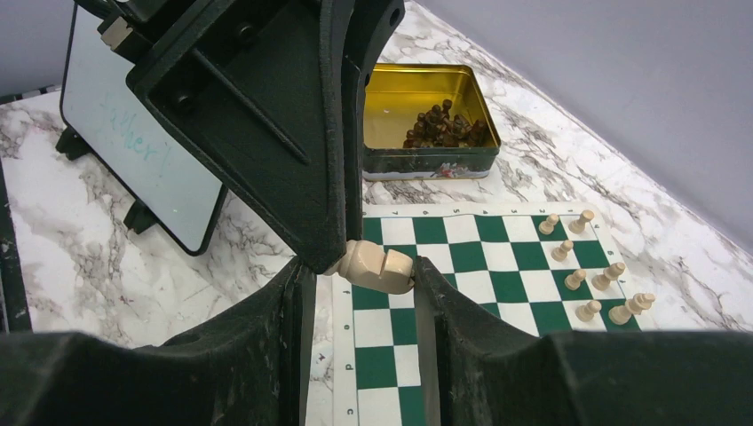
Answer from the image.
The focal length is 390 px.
Q1. With the gripper opened to 2.7 in, will the white square at x=372, y=323 fit between the fingers? Yes or no?
A1. Yes

Q2. Which is farther away in this picture, the white square at x=372, y=323 or the green-and-white checked board? Answer in a sentence.
A2. The green-and-white checked board is farther.

